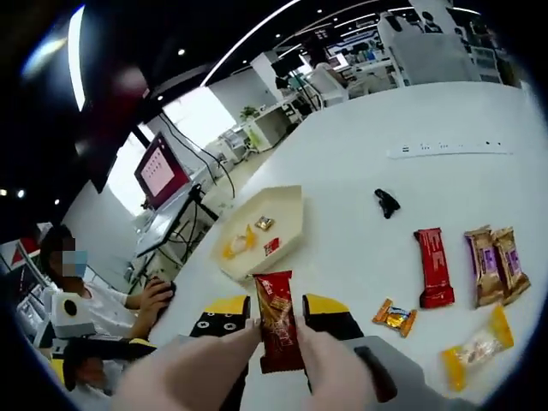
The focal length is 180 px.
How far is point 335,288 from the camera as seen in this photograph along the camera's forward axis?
0.612 feet

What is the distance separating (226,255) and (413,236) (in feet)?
1.029

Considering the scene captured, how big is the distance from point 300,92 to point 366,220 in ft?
13.513

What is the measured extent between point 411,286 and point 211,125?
542.9 cm

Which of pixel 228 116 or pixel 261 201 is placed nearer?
pixel 261 201

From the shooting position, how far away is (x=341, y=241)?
0.229 m

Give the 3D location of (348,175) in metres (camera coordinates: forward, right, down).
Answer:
(0.320, 0.135, -0.068)

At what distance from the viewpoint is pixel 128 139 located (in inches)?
117.30

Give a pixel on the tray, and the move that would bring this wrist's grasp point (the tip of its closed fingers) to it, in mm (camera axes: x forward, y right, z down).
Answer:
[287, 224], offset (187, 7, -32)

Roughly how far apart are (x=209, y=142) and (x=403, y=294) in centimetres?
520.0

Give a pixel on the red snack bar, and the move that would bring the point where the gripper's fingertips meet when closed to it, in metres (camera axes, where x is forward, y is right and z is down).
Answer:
(277, 329), offset (-0.030, -0.011, 0.019)

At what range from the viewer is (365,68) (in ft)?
5.635

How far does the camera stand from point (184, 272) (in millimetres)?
420

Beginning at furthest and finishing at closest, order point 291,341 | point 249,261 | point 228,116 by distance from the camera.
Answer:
1. point 228,116
2. point 249,261
3. point 291,341

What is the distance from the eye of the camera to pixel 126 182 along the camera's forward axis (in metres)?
3.010

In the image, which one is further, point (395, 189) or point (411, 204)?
point (395, 189)

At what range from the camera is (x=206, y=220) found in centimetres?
256.2

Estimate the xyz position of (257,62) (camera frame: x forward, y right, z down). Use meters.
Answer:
(4.501, -0.649, -4.968)

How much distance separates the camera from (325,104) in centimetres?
174.5
